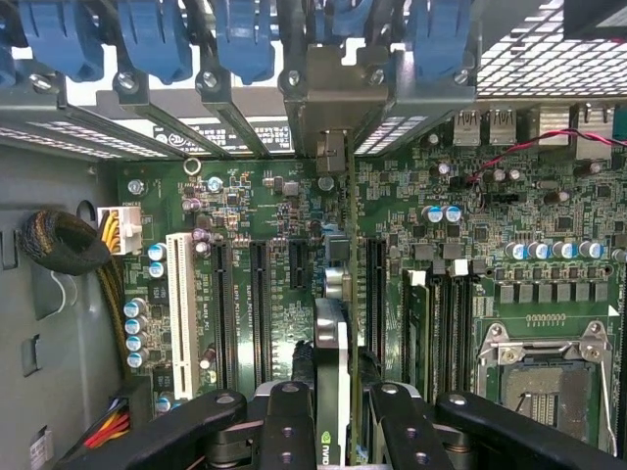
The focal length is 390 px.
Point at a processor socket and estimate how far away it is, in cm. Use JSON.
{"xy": [550, 383], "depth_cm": 21.3}
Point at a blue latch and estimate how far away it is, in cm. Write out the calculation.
Position in the image: (244, 38)
Edges: (216, 43), (271, 39)
Span in the image = sqrt((271 - 216)**2 + (43 - 39)**2) = 55 px
Real span ~ 1.2 cm
Distance = focal length * real span / span in the image = 390 * 1.2 / 55 = 8.5 cm
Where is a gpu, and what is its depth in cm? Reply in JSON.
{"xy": [332, 343], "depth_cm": 13.2}
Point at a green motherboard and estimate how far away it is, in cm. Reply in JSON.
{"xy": [265, 195], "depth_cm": 20.4}
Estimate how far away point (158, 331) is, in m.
0.208
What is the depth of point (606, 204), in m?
0.207
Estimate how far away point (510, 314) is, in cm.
21.1
